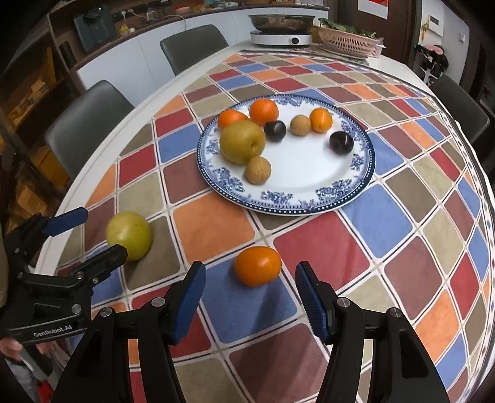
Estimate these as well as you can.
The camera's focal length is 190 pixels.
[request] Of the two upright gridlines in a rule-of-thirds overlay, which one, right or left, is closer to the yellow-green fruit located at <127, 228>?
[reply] Left
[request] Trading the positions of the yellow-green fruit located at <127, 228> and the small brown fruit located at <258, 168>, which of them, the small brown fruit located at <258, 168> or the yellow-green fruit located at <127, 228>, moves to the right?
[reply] The yellow-green fruit
